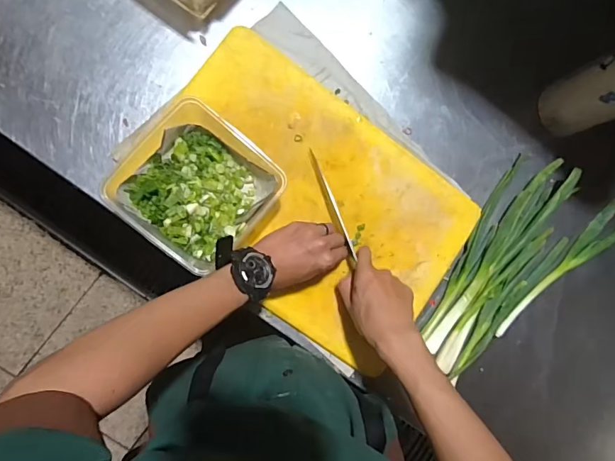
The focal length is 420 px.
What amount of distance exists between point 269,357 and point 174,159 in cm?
27.3

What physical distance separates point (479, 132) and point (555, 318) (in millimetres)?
308

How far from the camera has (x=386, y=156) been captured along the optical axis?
1.966ft

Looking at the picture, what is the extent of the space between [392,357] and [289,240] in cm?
17.7

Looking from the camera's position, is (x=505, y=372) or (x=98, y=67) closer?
(x=98, y=67)

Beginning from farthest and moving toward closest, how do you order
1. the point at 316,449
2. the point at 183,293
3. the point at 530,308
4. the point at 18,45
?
the point at 530,308
the point at 18,45
the point at 183,293
the point at 316,449

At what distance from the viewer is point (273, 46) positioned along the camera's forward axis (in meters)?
0.586

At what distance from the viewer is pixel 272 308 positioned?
0.568m

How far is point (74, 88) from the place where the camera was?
0.558m

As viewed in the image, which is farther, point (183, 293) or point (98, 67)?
point (98, 67)

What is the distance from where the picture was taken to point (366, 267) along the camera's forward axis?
0.525 metres

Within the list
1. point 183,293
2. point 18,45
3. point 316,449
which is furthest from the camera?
point 18,45

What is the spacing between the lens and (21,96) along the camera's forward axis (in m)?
0.546

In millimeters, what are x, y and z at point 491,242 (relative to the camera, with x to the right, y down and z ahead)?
(271, 18, 605)

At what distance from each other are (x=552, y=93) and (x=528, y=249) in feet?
0.767

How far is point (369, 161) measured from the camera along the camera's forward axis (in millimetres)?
596

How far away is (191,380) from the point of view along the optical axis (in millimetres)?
482

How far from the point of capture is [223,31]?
0.587m

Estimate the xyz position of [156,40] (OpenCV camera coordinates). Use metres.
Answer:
(-0.202, -0.255, 0.576)

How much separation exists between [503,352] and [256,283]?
1.343 feet

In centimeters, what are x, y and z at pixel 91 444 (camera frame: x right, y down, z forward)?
(-13.6, 13.5, 27.3)

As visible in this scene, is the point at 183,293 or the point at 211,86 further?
the point at 211,86

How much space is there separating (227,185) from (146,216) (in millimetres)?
105
